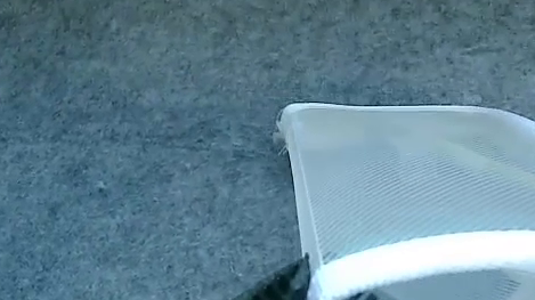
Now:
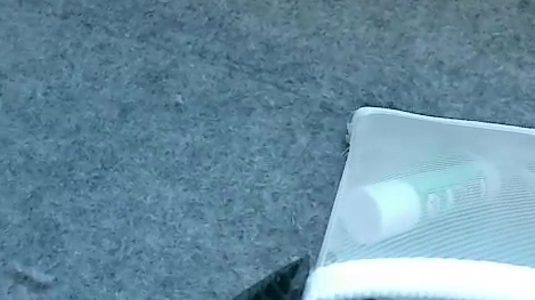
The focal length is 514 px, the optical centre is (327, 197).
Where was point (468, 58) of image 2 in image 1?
[357, 75]
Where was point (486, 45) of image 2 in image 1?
[370, 58]
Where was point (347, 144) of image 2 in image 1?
[266, 183]
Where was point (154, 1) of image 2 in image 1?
[59, 101]
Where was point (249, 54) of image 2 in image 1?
[157, 125]
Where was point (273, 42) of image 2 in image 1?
[176, 109]
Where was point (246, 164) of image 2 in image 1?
[177, 229]
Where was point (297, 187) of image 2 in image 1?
[229, 237]
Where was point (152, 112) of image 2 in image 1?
[79, 204]
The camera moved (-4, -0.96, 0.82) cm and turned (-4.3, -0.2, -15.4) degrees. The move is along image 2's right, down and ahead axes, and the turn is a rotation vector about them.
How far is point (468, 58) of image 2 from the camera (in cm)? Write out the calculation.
Match in image 1: (357, 75)
Lens distortion: small
Without the rotation = (357, 75) rotated by (4.3, 0.2, 15.4) degrees = (397, 47)
Shift in x = 397 - 468 = -71 px
Pixels from centre = 397 - 327 = 70 px
Depth = (focal length * move right - pixels from centre * move ahead) / shift = (514 * (-4) - 70 * 0.82) / (-71) = (-2056 - 57.4) / (-71) = -2113.4 / (-71) = 29.8 cm
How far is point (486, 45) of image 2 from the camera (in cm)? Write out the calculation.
Match in image 1: (370, 58)
Lens distortion: small
Without the rotation = (370, 58) rotated by (4.3, 0.2, 15.4) degrees = (414, 33)
Shift in x = 414 - 486 = -72 px
Pixels from centre = 414 - 327 = 87 px
Depth = (focal length * move right - pixels from centre * move ahead) / shift = (514 * (-4) - 87 * 0.82) / (-72) = (-2056 - 71.34) / (-72) = -2127.34 / (-72) = 29.5 cm
